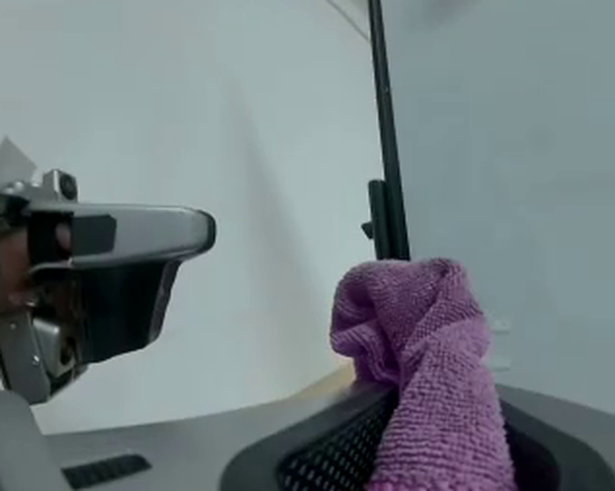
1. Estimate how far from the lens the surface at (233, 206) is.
around 71.2 cm
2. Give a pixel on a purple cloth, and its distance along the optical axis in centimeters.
(429, 391), 6.1 cm
